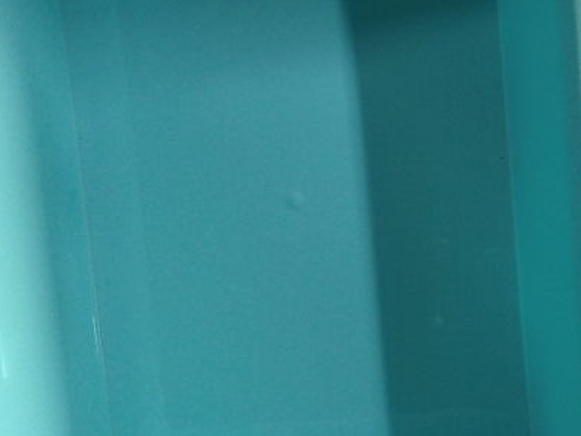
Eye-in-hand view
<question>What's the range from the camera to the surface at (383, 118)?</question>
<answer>341 mm</answer>
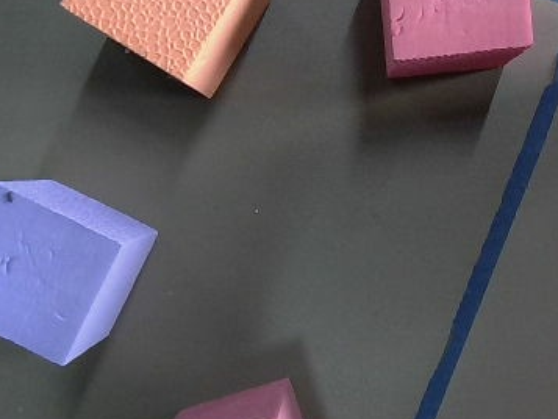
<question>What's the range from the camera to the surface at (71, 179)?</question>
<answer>380 mm</answer>
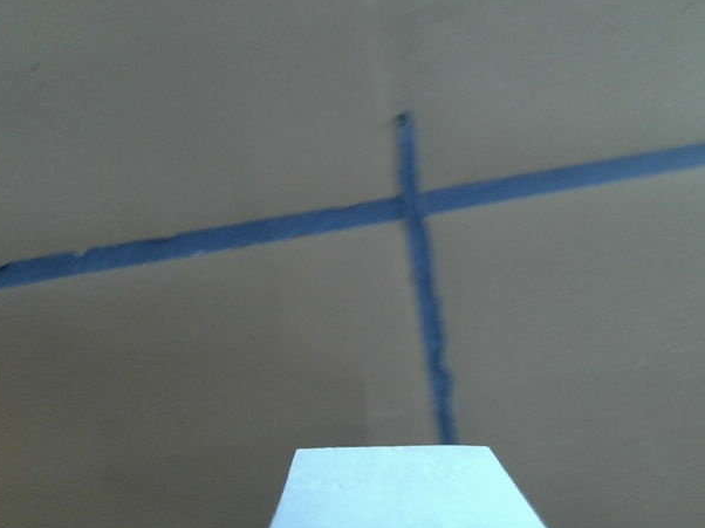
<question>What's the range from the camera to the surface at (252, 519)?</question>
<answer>213 mm</answer>
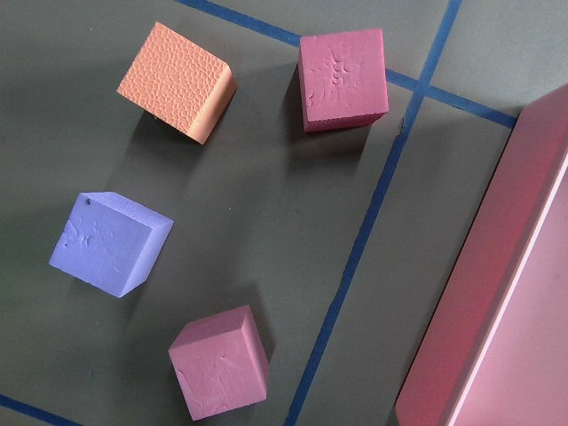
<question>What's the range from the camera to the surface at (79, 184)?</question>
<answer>363 mm</answer>
